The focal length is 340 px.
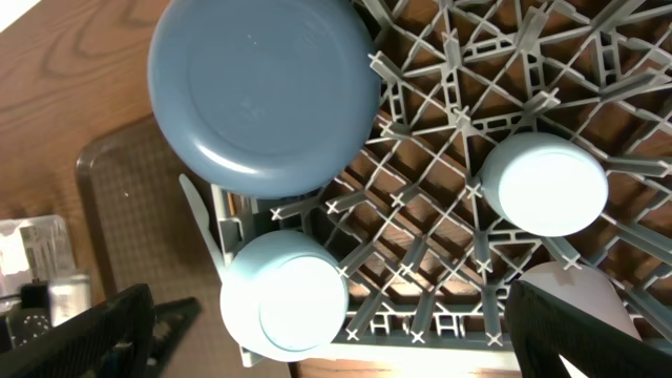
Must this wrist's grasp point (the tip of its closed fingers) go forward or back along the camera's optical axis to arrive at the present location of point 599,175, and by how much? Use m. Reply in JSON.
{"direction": "forward", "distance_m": 0.096}

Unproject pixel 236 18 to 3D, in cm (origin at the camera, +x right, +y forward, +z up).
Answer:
(-6.8, 24.2, 12.0)

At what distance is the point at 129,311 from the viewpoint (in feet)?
0.260

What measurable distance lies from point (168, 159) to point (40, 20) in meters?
0.335

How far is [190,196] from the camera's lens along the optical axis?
439 millimetres

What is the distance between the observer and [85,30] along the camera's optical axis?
493mm

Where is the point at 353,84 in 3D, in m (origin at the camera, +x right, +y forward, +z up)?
(0.016, 0.257, 0.078)

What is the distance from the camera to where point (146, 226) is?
480mm

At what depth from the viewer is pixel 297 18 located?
247 millimetres

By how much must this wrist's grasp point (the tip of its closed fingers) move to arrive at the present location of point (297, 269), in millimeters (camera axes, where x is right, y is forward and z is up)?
(-27, 167, -28)

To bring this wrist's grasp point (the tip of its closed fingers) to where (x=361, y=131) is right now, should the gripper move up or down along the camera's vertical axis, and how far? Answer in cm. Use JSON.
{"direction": "up", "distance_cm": 7.8}

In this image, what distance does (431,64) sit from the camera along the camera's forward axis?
312mm

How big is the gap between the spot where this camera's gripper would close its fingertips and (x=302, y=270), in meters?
0.173

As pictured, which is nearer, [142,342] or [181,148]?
[142,342]

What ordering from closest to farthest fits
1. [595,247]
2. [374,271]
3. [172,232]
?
[595,247], [374,271], [172,232]

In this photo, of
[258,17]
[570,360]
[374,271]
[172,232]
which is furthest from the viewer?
[172,232]

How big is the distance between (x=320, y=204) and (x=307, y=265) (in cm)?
10.0

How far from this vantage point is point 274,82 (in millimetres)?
248

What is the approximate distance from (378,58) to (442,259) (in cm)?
19.5

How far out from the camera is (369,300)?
34.5cm

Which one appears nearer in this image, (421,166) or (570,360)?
(570,360)

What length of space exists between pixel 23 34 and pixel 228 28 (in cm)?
54.1

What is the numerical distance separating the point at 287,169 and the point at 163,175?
280 millimetres

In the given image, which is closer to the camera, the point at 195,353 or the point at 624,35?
the point at 624,35

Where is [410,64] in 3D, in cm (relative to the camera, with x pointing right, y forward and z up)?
(7.2, 31.8, 11.5)

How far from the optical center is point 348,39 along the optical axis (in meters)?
0.254
